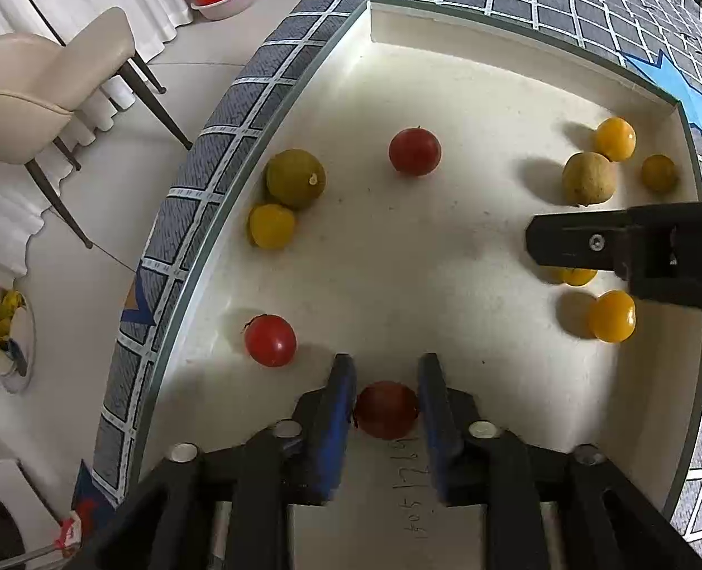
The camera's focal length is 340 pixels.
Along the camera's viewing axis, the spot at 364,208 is 0.150 meters out.
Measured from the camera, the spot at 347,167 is 0.158 meters away.
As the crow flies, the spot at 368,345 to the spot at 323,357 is 0.019 meters.
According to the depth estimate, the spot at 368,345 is 0.134 meters from the camera.
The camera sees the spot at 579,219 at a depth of 0.094 meters.
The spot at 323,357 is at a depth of 0.135 meters.
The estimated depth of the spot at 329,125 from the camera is 0.167 meters.
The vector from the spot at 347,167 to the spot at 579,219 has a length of 0.106 meters.
